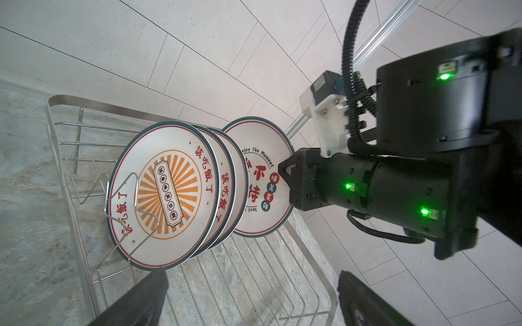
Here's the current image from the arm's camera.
To put the white plate at x=169, y=155 dead centre, is aiming the camera a bit more to the right the correct fix?

no

If a curtain were drawn across the photo starting from the right edge, would the white plate at x=169, y=155 be hidden before the centre is?

no

